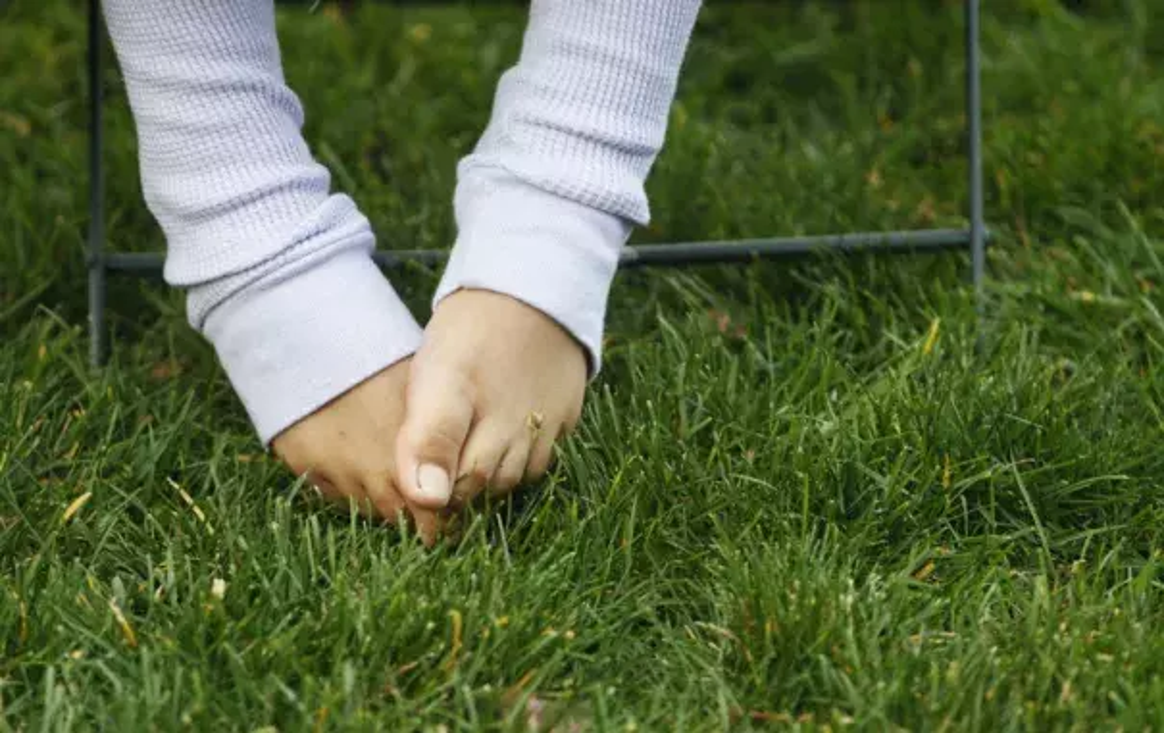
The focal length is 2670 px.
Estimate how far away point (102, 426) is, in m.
1.349
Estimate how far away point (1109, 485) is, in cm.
127.5
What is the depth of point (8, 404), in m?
1.334
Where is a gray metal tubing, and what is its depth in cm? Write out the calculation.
Location: (658, 252)
Edges: (112, 268), (966, 237)
Apparent span = √((966 - 112)² + (268 - 237)²) = 855 px
True span ≈ 46.7 cm
Depth = focal length · true span / apparent span = 2670 · 46.7 / 855 = 145.8 cm
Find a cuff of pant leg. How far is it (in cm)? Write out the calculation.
Location: (310, 339)
Edges: (229, 378), (399, 297)
Apparent span = √((399 - 229)² + (378 - 297)²) = 188 px
True span ≈ 8.8 cm
Depth = focal length · true span / apparent span = 2670 · 8.8 / 188 = 125.0 cm
